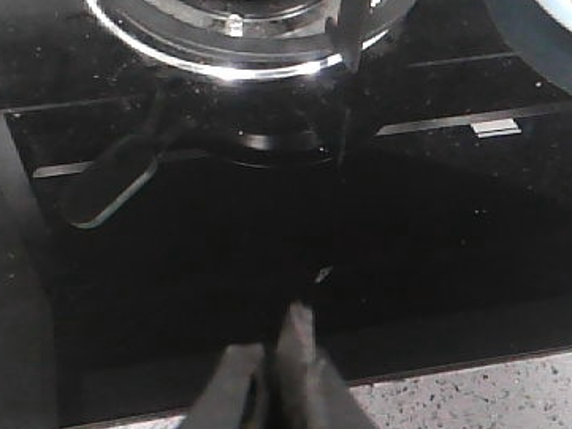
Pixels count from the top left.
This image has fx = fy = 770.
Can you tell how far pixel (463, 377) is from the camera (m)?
The camera is 0.298 m from pixel (463, 377).
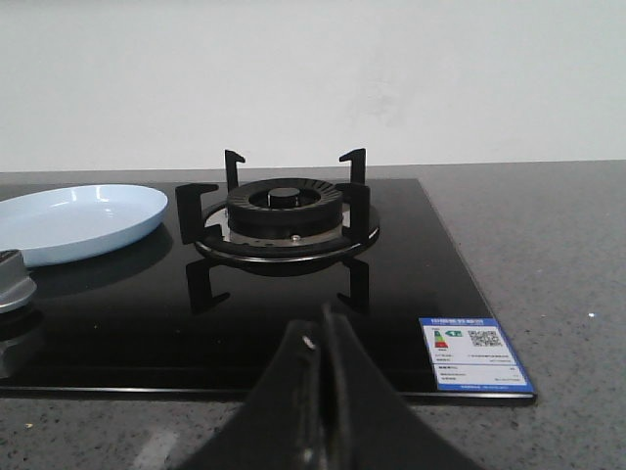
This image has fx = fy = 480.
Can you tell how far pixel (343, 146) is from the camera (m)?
The camera is 0.722 m from pixel (343, 146).
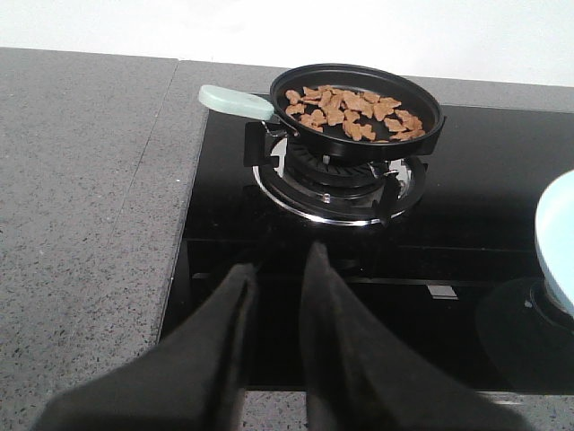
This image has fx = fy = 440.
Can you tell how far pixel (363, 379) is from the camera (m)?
The camera is 0.067 m from pixel (363, 379).
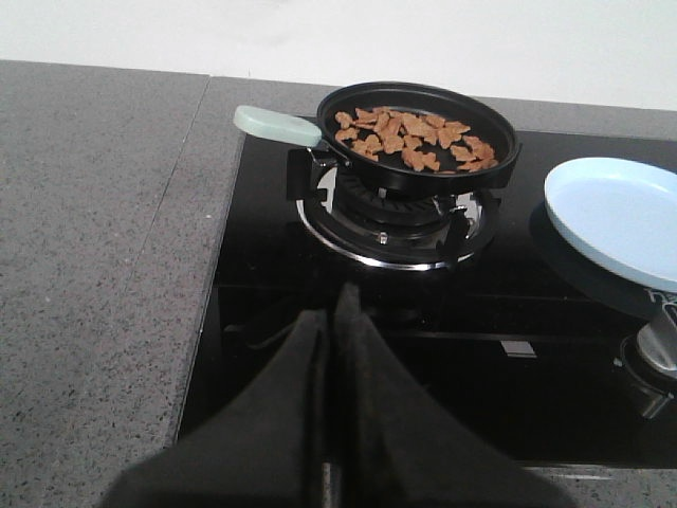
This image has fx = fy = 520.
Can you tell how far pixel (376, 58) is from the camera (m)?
The camera is 0.678 m from pixel (376, 58).
